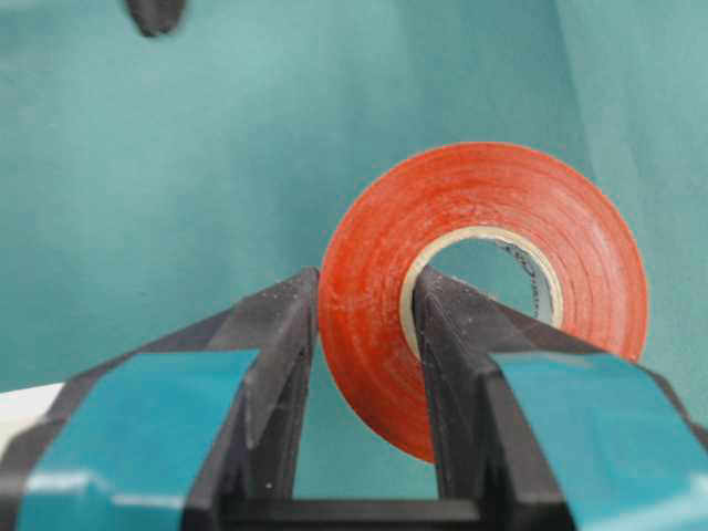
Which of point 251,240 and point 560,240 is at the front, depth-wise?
Point 560,240

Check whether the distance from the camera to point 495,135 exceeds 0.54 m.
Nope

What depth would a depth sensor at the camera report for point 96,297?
Approx. 0.27 m

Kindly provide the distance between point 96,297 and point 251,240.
Approx. 0.06 m

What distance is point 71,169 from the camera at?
Approx. 0.28 m

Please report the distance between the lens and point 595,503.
Approx. 0.07 m

